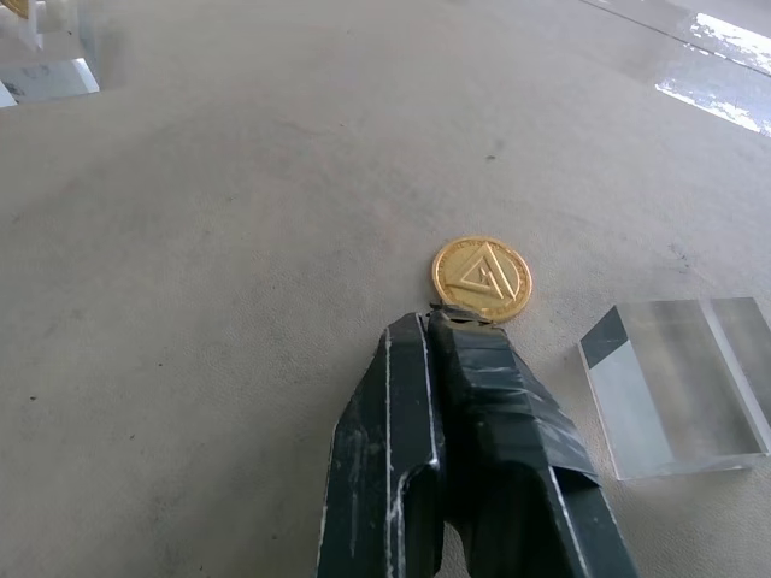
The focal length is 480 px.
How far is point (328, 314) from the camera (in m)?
0.107
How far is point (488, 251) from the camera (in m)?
0.118
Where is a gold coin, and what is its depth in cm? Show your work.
Position in the image: (480, 273)
Edges: (436, 257), (529, 294)
Size in the image = sqrt((529 - 436)^2 + (294 - 257)^2) = 100 px
Real size ≈ 2.3 cm
Depth = focal length * real size / size in the image = 480 * 2.3 / 100 = 11.0 cm
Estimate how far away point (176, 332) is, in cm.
10.2
